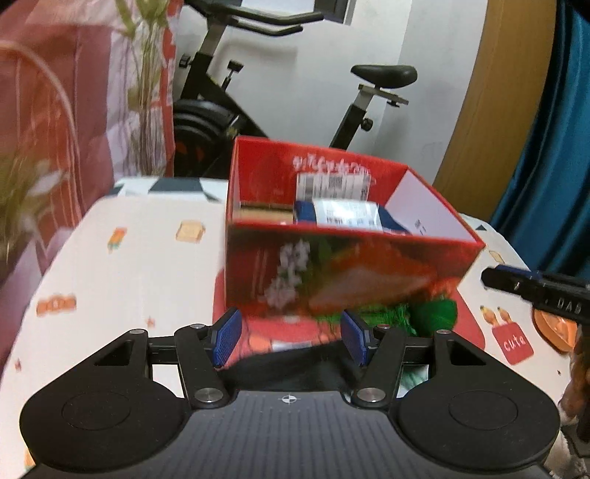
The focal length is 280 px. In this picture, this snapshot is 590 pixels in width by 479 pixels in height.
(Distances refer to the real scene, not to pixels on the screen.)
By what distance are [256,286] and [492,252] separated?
1.936 feet

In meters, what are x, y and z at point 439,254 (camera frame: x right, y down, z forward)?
(0.168, 0.006, 0.278)

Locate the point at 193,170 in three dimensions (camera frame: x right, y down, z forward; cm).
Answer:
(-36.4, -29.5, 96.6)

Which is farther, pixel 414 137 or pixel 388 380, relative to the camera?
pixel 414 137

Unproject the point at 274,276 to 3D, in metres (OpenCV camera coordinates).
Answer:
(-0.015, 0.026, 0.265)

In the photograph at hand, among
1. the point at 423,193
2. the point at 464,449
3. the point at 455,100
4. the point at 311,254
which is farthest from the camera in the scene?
the point at 455,100

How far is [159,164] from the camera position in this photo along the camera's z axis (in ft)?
2.291

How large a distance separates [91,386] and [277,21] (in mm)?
785

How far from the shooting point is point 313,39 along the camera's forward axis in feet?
3.089

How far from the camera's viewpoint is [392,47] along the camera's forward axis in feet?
3.177

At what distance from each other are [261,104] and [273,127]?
0.123 metres

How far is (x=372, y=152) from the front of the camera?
1.313 meters

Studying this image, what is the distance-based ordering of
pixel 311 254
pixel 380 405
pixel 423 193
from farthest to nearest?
pixel 423 193
pixel 311 254
pixel 380 405

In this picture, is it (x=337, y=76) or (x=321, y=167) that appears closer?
(x=321, y=167)

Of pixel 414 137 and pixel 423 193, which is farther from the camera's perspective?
pixel 414 137

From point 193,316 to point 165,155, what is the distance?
61.5 cm

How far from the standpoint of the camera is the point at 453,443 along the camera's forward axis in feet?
0.125

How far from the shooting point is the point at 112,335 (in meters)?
0.243

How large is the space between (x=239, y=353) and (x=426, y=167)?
92.1 centimetres

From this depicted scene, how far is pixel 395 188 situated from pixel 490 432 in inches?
19.26

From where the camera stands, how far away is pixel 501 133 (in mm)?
652

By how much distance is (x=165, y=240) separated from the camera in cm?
37.5

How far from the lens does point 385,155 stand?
118.9 centimetres
